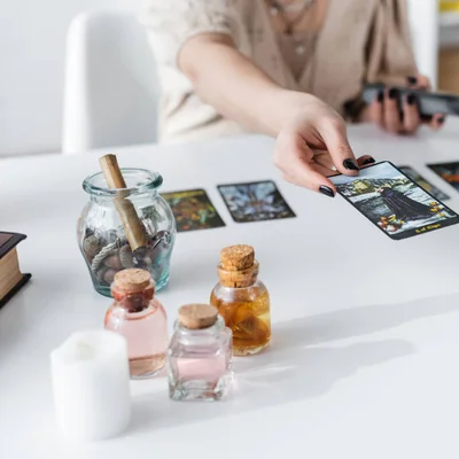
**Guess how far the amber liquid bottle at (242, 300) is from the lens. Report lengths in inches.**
About 42.1 inches

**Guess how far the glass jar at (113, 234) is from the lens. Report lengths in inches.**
About 44.6 inches

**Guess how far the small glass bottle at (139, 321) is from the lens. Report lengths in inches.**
About 40.4 inches

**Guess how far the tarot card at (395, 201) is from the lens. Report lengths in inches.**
About 45.7 inches

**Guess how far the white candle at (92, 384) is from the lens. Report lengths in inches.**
About 37.7 inches

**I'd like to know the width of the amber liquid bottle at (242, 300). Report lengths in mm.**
About 47 millimeters

